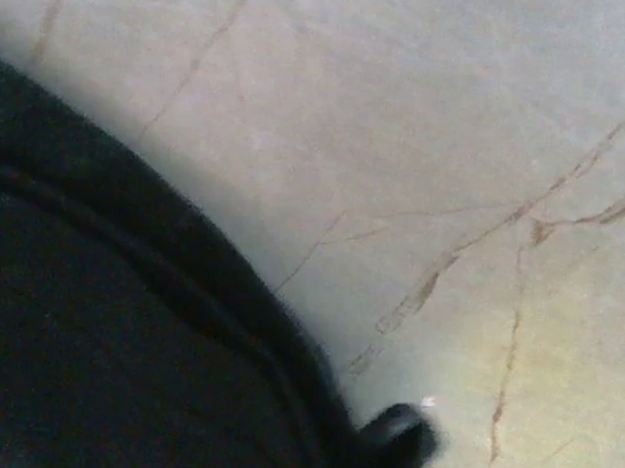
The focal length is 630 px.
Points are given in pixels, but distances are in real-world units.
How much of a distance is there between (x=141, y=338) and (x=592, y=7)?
0.08m

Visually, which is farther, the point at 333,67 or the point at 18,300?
the point at 18,300

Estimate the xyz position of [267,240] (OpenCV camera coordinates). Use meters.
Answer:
(-0.007, 0.001, 0.095)

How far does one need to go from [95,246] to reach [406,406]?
5.6 centimetres

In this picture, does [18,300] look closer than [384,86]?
No

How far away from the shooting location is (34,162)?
0.09m

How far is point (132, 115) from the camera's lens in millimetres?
91

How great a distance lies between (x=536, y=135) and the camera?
79mm

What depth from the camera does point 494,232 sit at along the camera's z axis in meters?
0.09

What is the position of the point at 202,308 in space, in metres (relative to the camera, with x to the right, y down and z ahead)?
(-0.017, 0.011, 0.094)

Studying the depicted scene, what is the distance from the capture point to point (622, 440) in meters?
0.10

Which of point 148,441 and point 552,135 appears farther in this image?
point 148,441

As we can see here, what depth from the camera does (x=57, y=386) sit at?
0.11 m

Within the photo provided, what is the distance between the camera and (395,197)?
3.43 inches

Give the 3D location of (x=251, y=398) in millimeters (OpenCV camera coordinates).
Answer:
(-9, 26, 96)

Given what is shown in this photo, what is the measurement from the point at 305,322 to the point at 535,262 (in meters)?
0.04

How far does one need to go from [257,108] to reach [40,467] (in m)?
0.08

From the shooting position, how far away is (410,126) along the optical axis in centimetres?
8.3

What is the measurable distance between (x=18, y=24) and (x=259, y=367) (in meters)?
0.06

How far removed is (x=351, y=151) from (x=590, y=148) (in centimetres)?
3.1

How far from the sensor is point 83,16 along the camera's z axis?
0.285 ft
